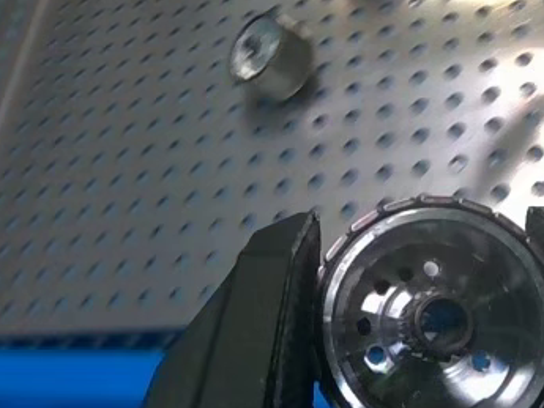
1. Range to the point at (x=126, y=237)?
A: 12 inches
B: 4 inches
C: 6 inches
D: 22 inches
A: 12 inches
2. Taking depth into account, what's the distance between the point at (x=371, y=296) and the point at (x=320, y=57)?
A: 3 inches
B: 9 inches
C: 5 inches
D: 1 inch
B: 9 inches
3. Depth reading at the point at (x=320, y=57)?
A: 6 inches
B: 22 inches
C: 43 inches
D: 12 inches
D: 12 inches
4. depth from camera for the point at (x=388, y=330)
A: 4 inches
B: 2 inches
A: 4 inches
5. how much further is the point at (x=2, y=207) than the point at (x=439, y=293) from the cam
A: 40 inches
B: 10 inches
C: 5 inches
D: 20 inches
B: 10 inches
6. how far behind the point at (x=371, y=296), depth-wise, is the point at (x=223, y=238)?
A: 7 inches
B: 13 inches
A: 7 inches
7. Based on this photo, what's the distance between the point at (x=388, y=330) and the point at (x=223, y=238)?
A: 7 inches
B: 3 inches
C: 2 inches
A: 7 inches
